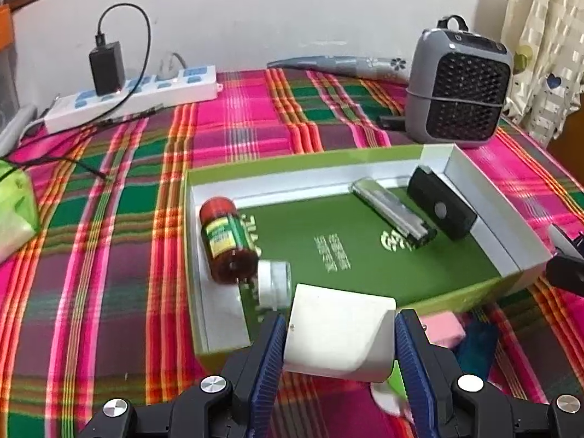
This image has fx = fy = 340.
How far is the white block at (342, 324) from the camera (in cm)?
12.8
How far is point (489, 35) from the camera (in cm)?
70.7
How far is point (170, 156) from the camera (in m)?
0.29
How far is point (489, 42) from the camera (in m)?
0.28
